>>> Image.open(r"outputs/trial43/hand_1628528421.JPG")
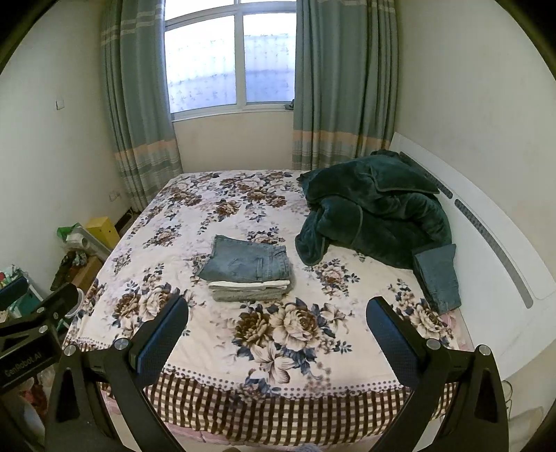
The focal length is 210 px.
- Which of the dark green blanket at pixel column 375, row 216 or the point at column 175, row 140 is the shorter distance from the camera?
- The dark green blanket at pixel column 375, row 216.
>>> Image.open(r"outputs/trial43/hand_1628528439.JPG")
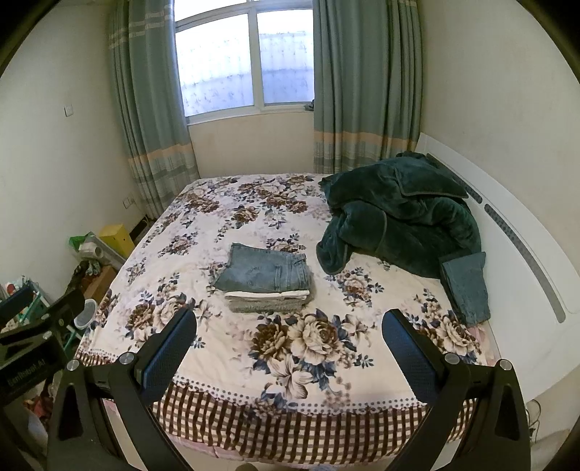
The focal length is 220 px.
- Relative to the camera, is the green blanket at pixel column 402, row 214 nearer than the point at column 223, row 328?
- No.
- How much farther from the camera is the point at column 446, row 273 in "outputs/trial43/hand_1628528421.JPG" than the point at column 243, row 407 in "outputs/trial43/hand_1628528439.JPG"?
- 236 millimeters.
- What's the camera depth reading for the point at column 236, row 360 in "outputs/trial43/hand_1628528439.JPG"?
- Approx. 659 millimeters.
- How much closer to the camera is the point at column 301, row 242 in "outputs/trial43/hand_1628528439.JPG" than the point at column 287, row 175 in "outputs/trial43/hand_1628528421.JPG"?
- 537 millimeters.
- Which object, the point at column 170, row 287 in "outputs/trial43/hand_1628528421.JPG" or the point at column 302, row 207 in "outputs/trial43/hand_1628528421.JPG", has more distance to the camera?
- The point at column 302, row 207 in "outputs/trial43/hand_1628528421.JPG".
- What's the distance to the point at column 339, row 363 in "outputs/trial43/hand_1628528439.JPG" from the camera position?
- Approx. 643 millimeters.
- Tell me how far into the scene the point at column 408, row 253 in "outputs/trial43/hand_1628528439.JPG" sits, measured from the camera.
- Approx. 883 millimeters.
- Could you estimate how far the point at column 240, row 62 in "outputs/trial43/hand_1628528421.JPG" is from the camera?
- Approx. 1396 millimeters.
